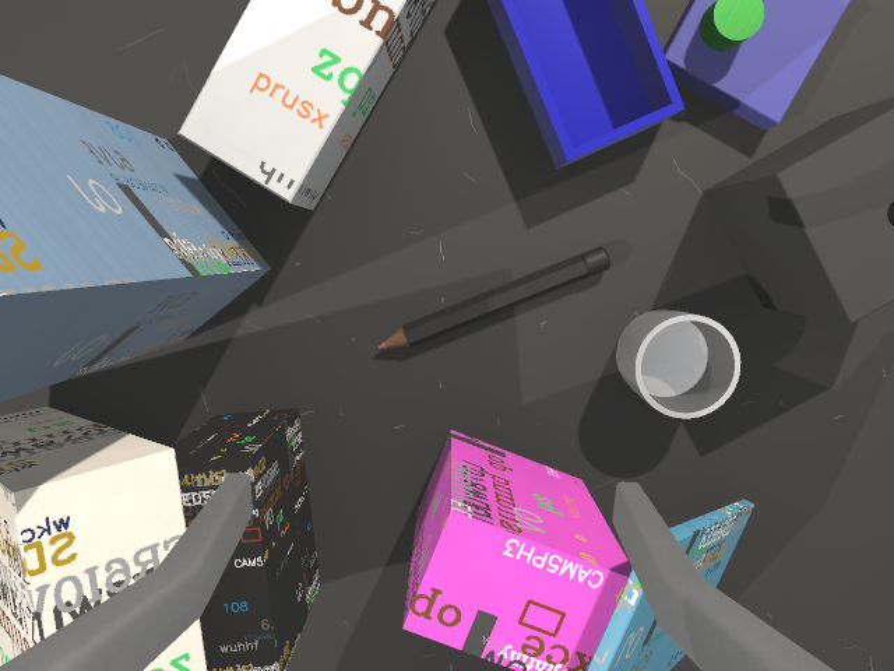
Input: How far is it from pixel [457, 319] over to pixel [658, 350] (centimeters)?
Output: ~8.7 centimeters
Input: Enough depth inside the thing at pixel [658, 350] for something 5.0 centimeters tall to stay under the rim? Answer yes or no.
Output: no
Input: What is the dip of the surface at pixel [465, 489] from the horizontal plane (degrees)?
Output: ~90 degrees
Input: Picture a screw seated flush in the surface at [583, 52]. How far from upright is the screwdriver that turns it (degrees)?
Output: ~0 degrees
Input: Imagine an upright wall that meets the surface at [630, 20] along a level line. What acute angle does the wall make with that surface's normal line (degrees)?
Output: ~90 degrees
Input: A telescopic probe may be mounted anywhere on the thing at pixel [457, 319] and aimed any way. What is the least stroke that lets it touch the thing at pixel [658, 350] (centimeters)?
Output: ~2.5 centimeters
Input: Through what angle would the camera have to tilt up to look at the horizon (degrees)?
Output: ~83 degrees
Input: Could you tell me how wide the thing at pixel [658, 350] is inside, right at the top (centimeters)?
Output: ~3.6 centimeters
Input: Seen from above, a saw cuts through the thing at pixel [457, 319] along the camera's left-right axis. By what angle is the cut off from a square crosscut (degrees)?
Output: ~66 degrees
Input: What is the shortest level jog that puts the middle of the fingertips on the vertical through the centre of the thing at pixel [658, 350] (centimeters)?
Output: ~9.5 centimeters
